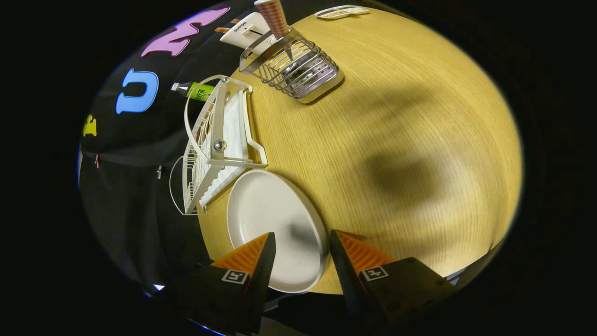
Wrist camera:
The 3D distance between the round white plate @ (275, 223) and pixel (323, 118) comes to 16.7cm.
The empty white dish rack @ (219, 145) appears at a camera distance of 16.4cm.
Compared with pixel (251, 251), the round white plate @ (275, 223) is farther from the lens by 10.2cm.
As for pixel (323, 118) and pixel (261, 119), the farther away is pixel (261, 119).
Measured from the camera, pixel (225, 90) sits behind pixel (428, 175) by 14.4cm.
